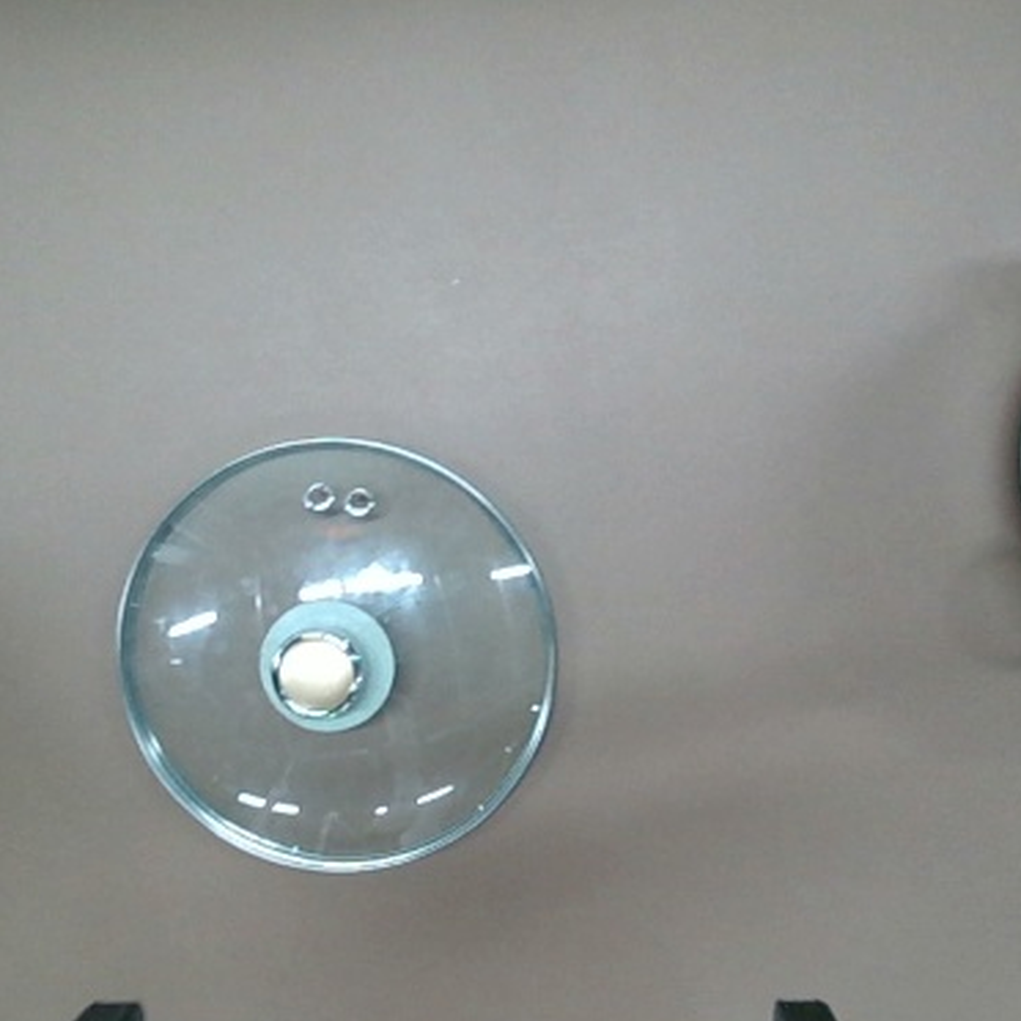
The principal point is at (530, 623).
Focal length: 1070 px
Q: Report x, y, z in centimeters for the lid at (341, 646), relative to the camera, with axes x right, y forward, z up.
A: (-9.6, 54.5, -1.1)
